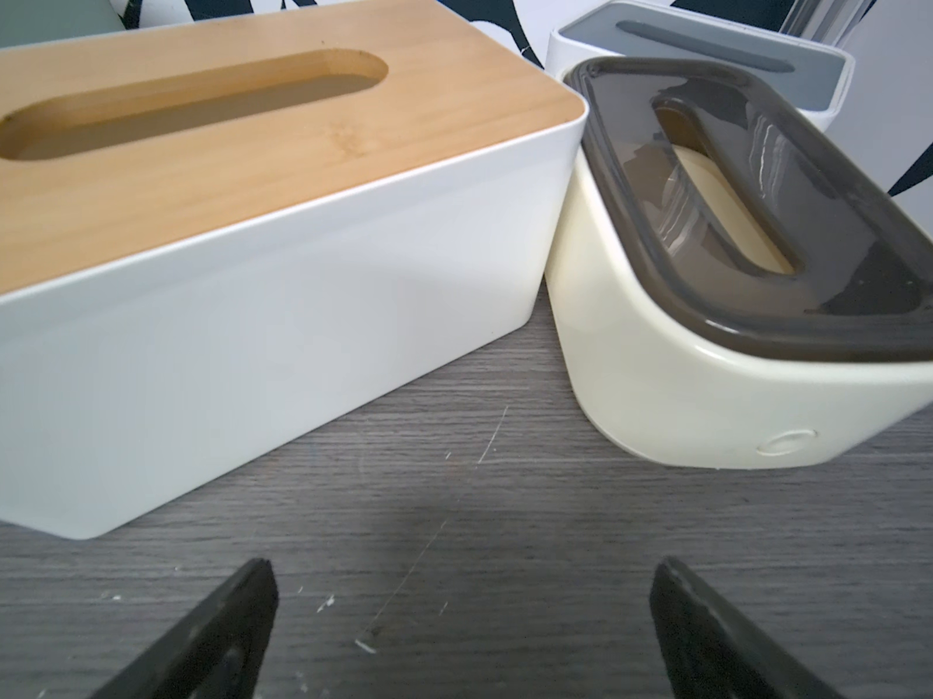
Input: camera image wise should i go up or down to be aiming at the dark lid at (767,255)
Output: up
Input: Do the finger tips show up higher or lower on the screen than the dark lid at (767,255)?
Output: Lower.
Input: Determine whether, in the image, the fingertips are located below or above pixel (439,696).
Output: Above.
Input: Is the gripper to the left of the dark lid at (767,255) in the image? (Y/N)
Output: Y.
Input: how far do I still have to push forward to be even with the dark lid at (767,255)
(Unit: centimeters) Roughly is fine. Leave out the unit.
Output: 7
